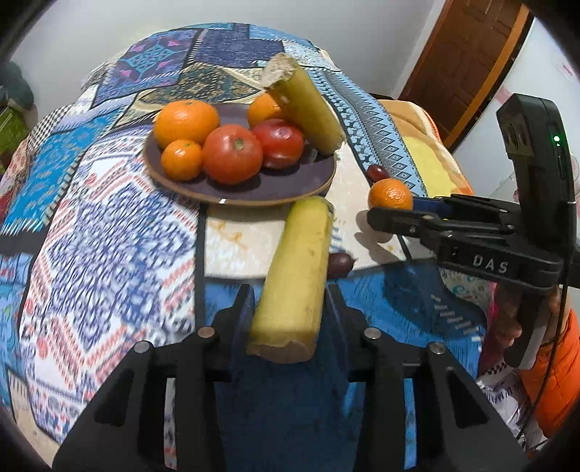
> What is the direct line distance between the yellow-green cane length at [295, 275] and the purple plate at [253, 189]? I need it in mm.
92 mm
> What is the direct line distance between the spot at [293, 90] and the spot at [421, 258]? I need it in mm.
183 mm
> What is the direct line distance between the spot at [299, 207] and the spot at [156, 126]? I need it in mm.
145 mm
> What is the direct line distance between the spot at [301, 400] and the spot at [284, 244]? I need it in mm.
91 mm
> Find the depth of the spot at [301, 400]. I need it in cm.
9.4 cm
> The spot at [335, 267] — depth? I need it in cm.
14.8 cm
